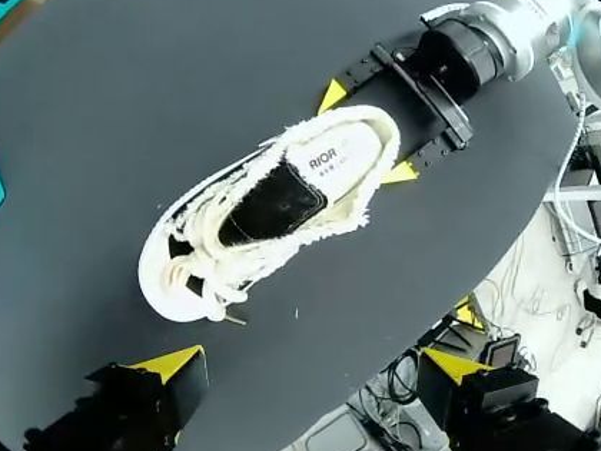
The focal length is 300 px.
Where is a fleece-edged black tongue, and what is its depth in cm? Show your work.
Position in the image: (284, 202)
Edges: (244, 243), (305, 181)
Span in the image = sqrt((305 - 244)**2 + (243 - 181)**2) = 87 px
Real span ~ 5.7 cm
Distance from the camera = focal length * real span / span in the image = 300 * 5.7 / 87 = 19.7 cm
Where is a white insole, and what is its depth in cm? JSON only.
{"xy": [334, 161], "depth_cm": 26.0}
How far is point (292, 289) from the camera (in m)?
0.288
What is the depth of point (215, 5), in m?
0.248
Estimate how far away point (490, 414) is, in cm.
6.1
